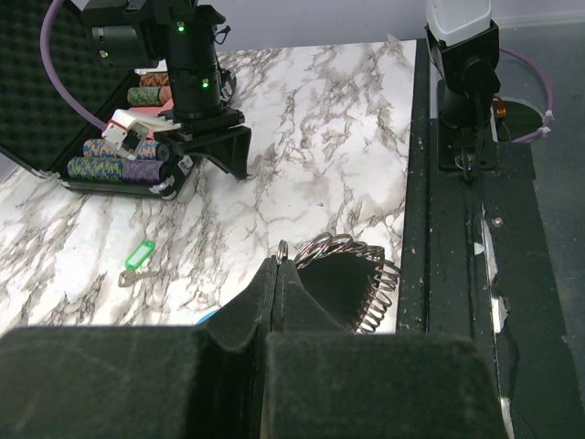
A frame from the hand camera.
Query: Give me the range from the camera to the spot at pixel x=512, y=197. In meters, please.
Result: About 0.43 meters.
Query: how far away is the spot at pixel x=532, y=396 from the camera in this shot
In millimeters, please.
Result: About 307 millimeters.
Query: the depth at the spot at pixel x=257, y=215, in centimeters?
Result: About 49 centimeters.
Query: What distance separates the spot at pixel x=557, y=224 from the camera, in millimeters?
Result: About 397 millimeters.
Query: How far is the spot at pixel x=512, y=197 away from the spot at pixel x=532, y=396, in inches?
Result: About 9 inches.
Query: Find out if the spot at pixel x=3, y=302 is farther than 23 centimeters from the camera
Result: Yep.
